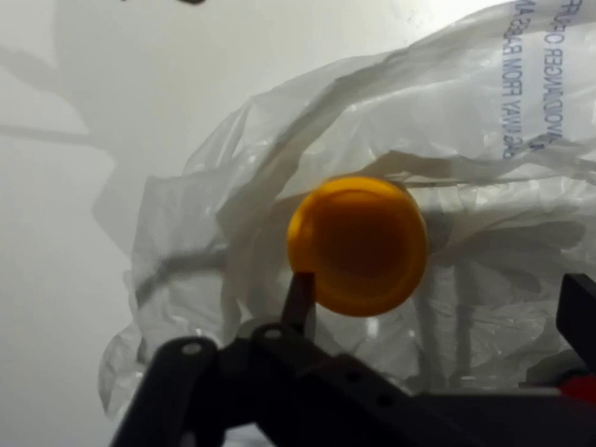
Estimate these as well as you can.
> Teleop here, how wide is the yellow cup at 358,245 so I can set the jaws?
~1.9 inches
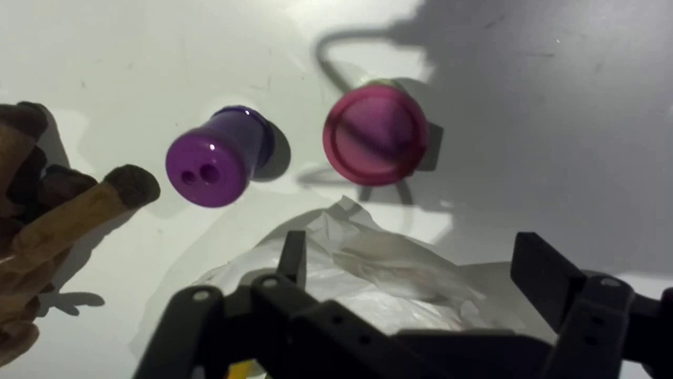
> Teleop here, how wide is the round pink plastic lid at 376,134 so I can set the jaws?
~2.0 inches
